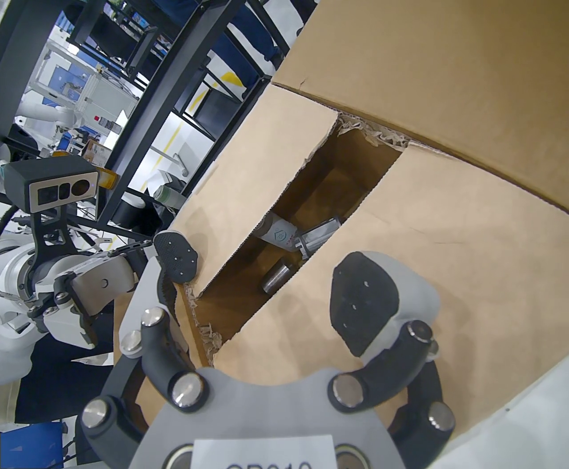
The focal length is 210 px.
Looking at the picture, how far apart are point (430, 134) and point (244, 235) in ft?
0.52

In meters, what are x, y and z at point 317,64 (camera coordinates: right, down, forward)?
(0.036, -0.157, 0.190)

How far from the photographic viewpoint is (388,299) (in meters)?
0.07

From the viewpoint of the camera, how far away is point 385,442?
46 mm

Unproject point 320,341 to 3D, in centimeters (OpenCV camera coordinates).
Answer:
(2.2, 6.0, 11.6)

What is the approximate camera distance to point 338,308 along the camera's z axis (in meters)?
0.09

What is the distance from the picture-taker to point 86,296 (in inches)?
7.02

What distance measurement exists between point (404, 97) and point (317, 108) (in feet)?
0.24

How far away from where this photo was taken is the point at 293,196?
0.34 meters

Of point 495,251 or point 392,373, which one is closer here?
point 392,373

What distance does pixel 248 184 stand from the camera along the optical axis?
0.22 meters

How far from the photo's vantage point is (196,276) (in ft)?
0.76

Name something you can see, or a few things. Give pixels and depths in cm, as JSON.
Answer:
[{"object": "small grey metal cylinder", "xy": [276, 277], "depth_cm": 31.4}, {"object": "printed label", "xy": [278, 233], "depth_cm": 26.2}]

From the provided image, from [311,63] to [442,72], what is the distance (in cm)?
12.2

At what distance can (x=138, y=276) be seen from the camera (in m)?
0.22

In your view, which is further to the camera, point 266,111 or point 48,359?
point 48,359

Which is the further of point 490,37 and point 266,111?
point 266,111

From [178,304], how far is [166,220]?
943mm
